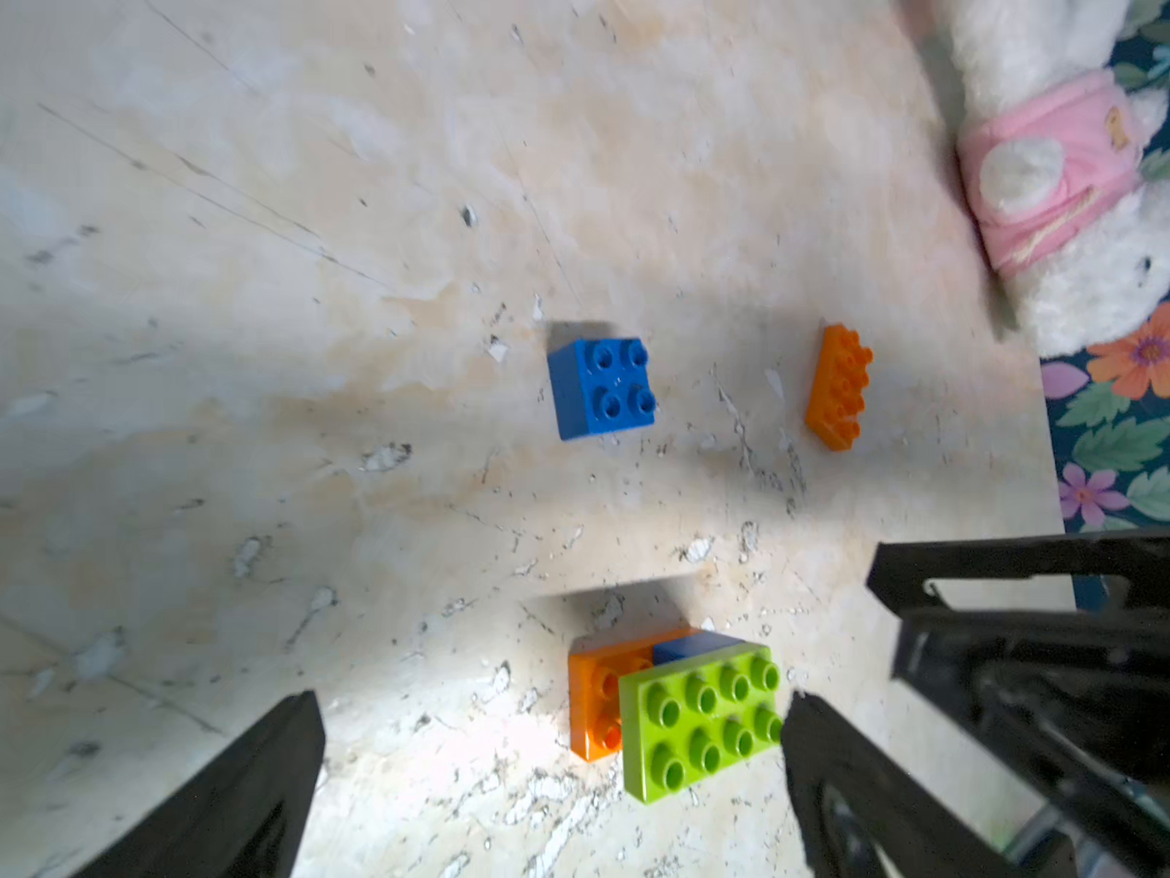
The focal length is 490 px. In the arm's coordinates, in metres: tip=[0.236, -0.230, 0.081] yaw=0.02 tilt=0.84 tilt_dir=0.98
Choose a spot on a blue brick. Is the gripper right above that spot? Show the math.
Blue brick: pixel (606, 400)
Going straight down, the gripper lands at: (438, 652)
Gap right in the picture ~ 0.050 m
Gap up in the picture ~ 0.078 m
Picture right, in the arm's axes = (cos(yaw), sin(yaw)) = (cos(0.02), sin(0.02)) = (1.000, 0.020)
Picture up, in the arm's axes = (-sin(yaw), cos(yaw)) = (-0.020, 1.000)
Move = gap right * picture right + gap up * picture up = 0.050 * (1.000, 0.020) + 0.078 * (-0.020, 1.000) = (0.048, 0.079) m
Goal = tip + move = (0.236, -0.230) + (0.048, 0.079) = (0.284, -0.151) m
Distance to move = sqrt(0.048**2 + 0.079**2) = 0.092 m
Lined up (within 0.02 m)? 0.092 >= 0.02, so no
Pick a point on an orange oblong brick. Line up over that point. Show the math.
Orange oblong brick: pixel (840, 379)
Going straight down, the gripper lands at: (438, 652)
Gap right in the picture ~ 0.219 m
Gap up in the picture ~ 0.115 m
Picture right, in the arm's axes = (cos(yaw), sin(yaw)) = (cos(0.02), sin(0.02)) = (1.000, 0.020)
Picture up, in the arm's axes = (-sin(yaw), cos(yaw)) = (-0.020, 1.000)
Move = gap right * picture right + gap up * picture up = 0.219 * (1.000, 0.020) + 0.115 * (-0.020, 1.000) = (0.217, 0.119) m
Goal = tip + move = (0.236, -0.230) + (0.217, 0.119) = (0.453, -0.111) m
Distance to move = sqrt(0.217**2 + 0.119**2) = 0.247 m
Lined up to begin with (within 0.02 m)? 0.247 >= 0.02, so no
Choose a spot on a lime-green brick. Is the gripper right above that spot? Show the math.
Lime-green brick: pixel (679, 745)
Going straight down, the gripper lands at: (438, 652)
Gap right in the picture ~ 0.064 m
Gap up in the picture ~ -0.026 m
Picture right, in the arm's axes = (cos(yaw), sin(yaw)) = (cos(0.02), sin(0.02)) = (1.000, 0.020)
Picture up, in the arm's axes = (-sin(yaw), cos(yaw)) = (-0.020, 1.000)
Move = gap right * picture right + gap up * picture up = 0.064 * (1.000, 0.020) + (-0.026) * (-0.020, 1.000) = (0.065, -0.025) m
Goal = tip + move = (0.236, -0.230) + (0.065, -0.025) = (0.301, -0.255) m
Distance to move = sqrt(0.065**2 + (-0.025)**2) = 0.070 m
Lined up (within 0.02 m)? 0.070 >= 0.02, so no
